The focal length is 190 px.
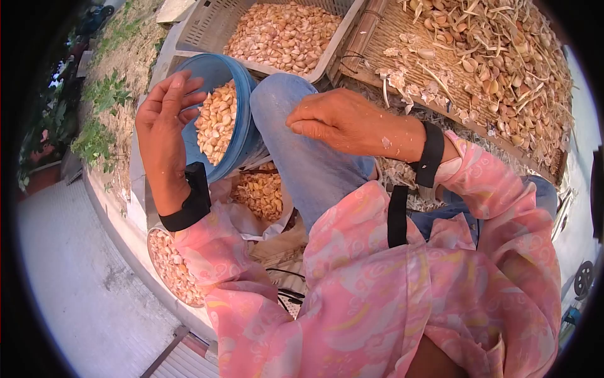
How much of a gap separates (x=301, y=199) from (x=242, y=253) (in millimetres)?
140

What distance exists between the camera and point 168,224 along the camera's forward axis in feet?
0.567

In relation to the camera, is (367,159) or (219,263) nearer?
(219,263)

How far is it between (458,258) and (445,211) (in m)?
0.162

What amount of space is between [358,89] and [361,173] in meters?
0.407

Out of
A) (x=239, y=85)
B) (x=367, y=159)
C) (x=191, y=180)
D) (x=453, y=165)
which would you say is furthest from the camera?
(x=367, y=159)

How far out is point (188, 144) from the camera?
495mm

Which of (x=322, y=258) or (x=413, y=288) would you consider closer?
(x=413, y=288)

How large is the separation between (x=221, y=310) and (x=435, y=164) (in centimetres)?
32.0

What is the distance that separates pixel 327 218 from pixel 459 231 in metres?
0.233

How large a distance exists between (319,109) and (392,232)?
0.212 meters

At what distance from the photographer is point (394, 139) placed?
17.0 centimetres

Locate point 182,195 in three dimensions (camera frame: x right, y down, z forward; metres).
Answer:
(-0.144, 0.002, 0.176)

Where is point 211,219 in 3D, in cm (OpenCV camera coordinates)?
(-13.0, 3.2, 22.0)

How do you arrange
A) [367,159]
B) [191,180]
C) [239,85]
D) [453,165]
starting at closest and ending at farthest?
[453,165] < [191,180] < [239,85] < [367,159]

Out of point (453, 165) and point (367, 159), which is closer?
point (453, 165)

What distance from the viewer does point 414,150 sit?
0.549ft

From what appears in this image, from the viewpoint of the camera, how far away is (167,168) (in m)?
0.148

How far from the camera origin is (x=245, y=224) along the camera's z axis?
60.0cm

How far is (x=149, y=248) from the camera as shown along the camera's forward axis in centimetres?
51.1

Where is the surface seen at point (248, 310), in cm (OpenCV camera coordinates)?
(-8.3, 14.7, 20.1)

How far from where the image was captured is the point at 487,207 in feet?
0.540

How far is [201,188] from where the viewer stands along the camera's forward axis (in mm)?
224
